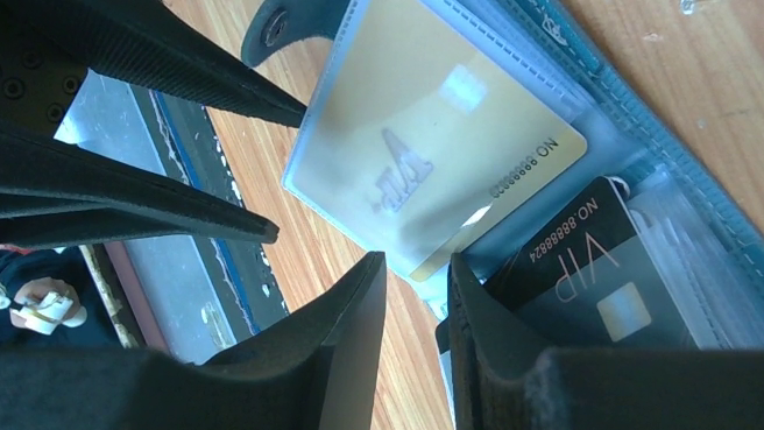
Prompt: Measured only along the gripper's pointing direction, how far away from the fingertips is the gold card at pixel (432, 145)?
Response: 0.006 metres.

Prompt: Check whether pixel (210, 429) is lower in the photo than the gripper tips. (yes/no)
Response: Yes.

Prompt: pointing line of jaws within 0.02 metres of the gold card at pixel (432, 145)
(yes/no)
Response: No.

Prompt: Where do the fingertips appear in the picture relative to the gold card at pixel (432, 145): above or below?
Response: Below.

